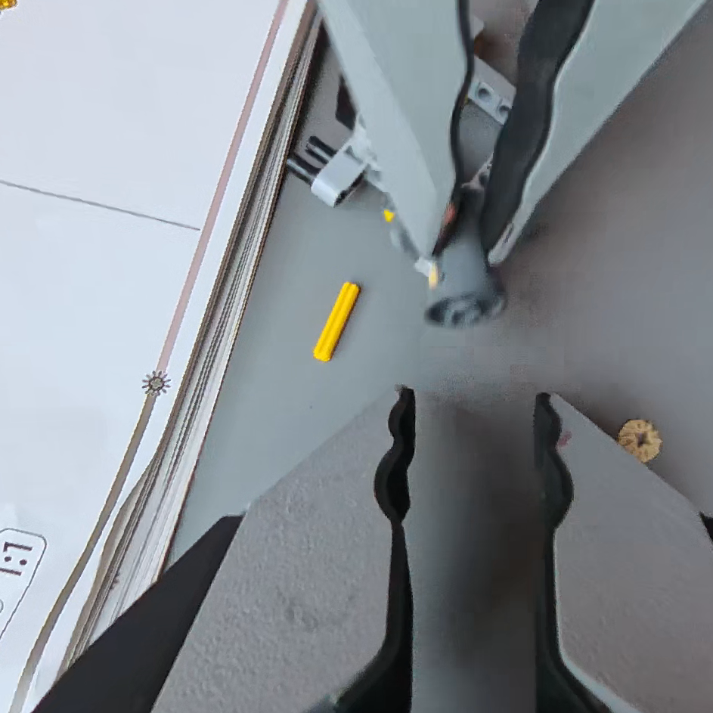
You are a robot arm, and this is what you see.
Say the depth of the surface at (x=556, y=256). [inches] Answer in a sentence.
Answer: Seen from the camera, the surface at (x=556, y=256) lies at a depth of 7.4 inches.
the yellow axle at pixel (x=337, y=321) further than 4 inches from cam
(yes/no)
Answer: yes
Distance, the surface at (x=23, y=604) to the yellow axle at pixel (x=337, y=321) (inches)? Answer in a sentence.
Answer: The real-world distance between the surface at (x=23, y=604) and the yellow axle at pixel (x=337, y=321) is approximately 3.8 inches.
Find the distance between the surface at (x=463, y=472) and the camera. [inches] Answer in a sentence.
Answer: The distance from the camera to the surface at (x=463, y=472) comes out to 6.3 inches.
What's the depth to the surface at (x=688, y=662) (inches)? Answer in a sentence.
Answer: The distance between the lens and the surface at (x=688, y=662) is 2.4 inches.
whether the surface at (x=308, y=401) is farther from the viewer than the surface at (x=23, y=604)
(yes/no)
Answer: yes
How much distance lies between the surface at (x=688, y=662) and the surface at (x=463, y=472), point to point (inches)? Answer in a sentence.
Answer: Measured point to point, the surface at (x=688, y=662) and the surface at (x=463, y=472) are 4.0 inches apart.
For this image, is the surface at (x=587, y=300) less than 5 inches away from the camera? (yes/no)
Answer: no
